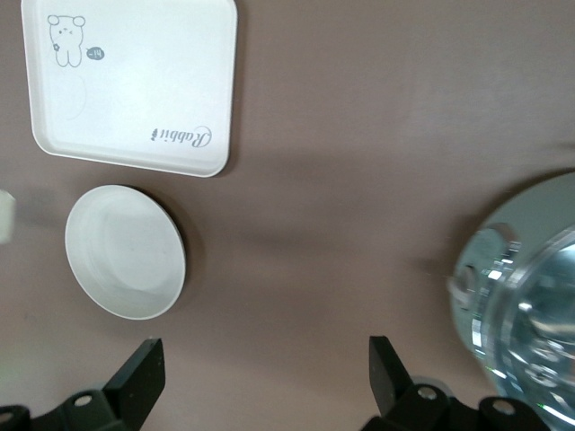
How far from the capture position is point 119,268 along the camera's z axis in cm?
52.1

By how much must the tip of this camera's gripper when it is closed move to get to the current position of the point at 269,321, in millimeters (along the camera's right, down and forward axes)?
(-17, 82, 310)

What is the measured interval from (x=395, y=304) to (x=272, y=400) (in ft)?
0.77

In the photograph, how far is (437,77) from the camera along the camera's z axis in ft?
1.17

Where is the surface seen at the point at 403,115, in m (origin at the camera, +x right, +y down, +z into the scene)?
(0.123, -0.109, 0.373)

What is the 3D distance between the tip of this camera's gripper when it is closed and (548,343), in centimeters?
23.2

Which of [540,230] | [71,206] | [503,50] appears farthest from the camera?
[71,206]

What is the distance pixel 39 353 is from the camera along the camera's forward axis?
617 millimetres

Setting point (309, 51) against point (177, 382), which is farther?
point (177, 382)

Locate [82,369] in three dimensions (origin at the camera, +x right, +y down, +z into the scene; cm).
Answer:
(-36.0, 26.5, 59.7)

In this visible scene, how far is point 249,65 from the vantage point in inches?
15.94

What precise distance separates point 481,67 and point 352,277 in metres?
0.27

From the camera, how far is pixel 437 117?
1.196ft

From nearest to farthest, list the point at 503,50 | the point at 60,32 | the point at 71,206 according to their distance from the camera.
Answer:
the point at 503,50 → the point at 60,32 → the point at 71,206

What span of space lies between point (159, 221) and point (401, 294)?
0.33 m

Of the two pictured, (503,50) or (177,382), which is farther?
(177,382)

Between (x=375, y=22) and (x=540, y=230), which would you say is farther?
(x=375, y=22)

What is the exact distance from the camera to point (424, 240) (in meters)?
0.40

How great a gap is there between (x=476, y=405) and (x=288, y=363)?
0.24 metres

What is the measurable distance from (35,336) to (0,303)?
0.09m

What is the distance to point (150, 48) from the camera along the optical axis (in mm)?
430

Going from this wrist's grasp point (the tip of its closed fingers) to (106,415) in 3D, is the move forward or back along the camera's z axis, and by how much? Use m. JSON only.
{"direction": "back", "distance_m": 0.068}

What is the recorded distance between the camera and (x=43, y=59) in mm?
477

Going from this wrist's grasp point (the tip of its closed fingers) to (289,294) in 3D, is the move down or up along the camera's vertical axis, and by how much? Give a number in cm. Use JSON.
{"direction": "down", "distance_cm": 4.1}

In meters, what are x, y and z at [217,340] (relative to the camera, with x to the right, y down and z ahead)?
(-0.105, 0.181, 0.505)

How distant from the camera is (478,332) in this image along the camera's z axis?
289 millimetres

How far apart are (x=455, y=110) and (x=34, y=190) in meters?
0.60
